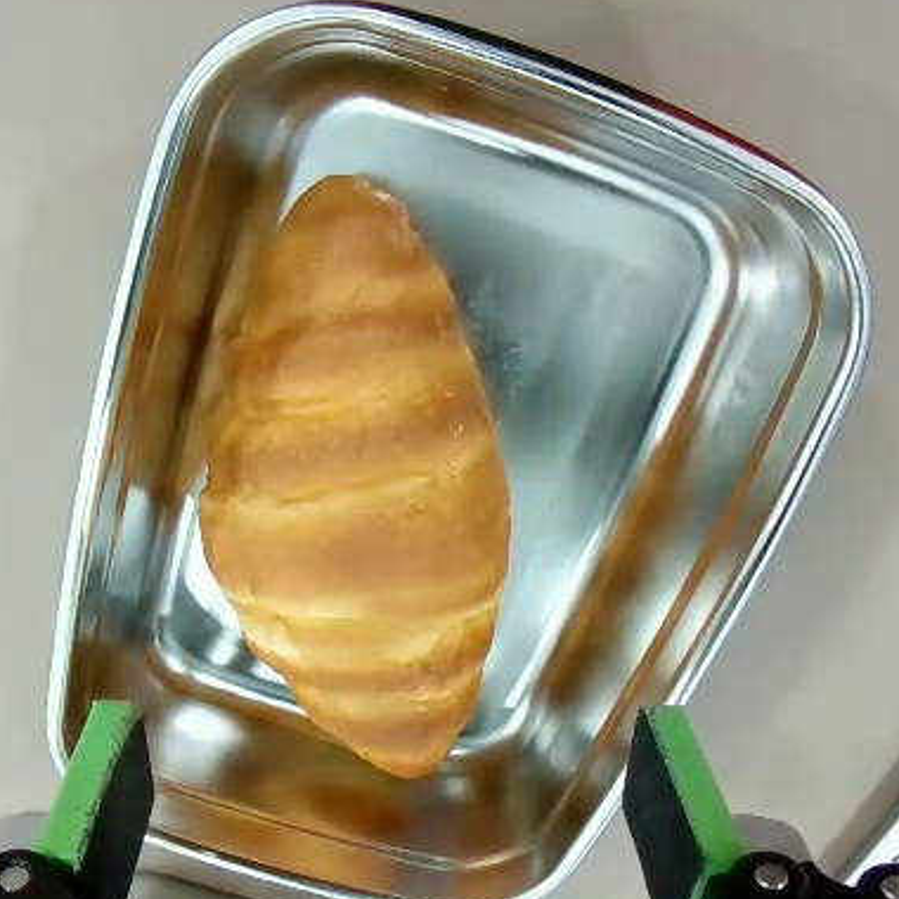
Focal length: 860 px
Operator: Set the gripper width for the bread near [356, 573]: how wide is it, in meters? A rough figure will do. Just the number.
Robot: 0.06
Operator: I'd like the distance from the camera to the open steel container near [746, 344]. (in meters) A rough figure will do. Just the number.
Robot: 0.17
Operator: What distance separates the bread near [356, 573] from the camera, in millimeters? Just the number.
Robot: 168
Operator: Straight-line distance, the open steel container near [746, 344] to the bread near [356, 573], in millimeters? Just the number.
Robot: 96
